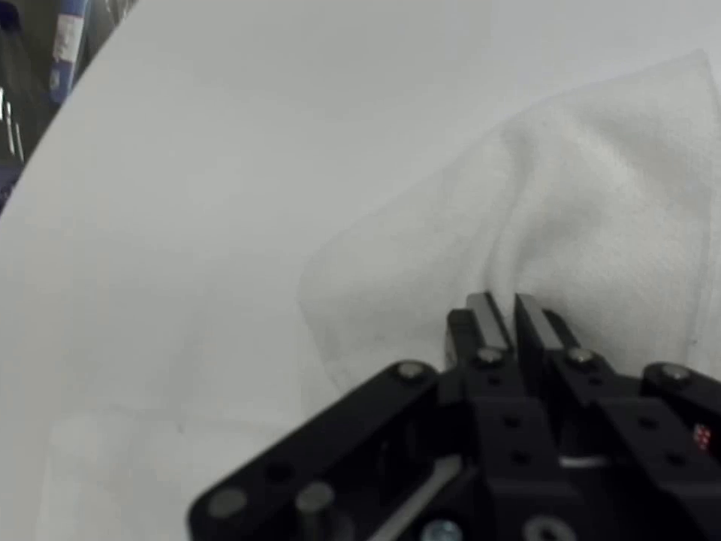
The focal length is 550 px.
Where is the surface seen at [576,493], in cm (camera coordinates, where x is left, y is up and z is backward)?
(-3.1, -3.2, -7.6)

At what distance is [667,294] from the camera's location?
0.497ft

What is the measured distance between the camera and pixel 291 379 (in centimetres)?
22.9

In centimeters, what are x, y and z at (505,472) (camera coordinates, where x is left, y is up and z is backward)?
(-2.2, -3.1, -8.4)

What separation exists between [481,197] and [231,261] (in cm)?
12.2

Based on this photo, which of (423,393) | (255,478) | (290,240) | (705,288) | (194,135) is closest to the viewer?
(255,478)

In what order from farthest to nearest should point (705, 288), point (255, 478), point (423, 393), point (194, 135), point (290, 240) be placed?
point (194, 135)
point (290, 240)
point (705, 288)
point (423, 393)
point (255, 478)

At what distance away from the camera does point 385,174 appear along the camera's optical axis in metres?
0.221

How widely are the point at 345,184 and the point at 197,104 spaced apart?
0.095m

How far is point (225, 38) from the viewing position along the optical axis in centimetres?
26.9

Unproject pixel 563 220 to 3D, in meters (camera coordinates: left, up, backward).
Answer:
(-0.062, 0.015, -0.165)

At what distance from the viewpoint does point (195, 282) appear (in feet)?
0.851

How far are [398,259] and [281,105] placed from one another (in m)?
0.105

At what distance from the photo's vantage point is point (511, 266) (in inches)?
6.57

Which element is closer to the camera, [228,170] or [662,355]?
[662,355]

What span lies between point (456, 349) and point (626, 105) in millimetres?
94

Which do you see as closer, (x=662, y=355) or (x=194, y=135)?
(x=662, y=355)

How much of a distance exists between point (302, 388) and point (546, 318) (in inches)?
4.42

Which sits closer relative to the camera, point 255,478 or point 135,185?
point 255,478

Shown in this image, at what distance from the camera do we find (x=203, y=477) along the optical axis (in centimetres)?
23.7

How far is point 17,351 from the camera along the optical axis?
0.310m

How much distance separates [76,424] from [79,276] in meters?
0.074

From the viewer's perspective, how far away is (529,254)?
167 mm
